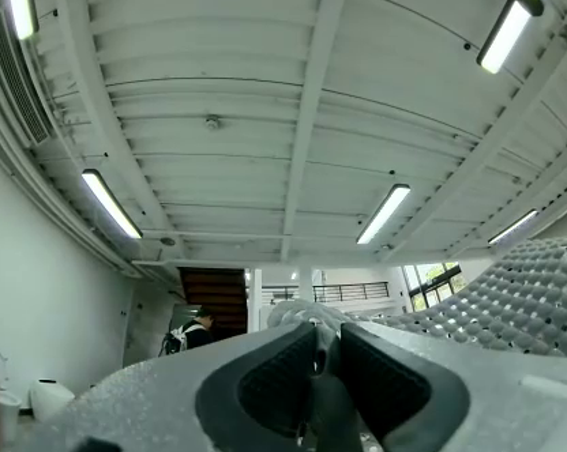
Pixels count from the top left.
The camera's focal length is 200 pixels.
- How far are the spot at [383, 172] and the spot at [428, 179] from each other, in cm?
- Approximately 65.5 centimetres.
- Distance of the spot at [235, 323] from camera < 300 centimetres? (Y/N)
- N.
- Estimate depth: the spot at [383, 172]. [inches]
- Approximately 79.7 inches.
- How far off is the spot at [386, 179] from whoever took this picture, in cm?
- Approximately 210.6 centimetres.
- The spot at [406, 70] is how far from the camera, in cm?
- Approximately 111.8 centimetres.
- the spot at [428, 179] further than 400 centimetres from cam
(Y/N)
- N.
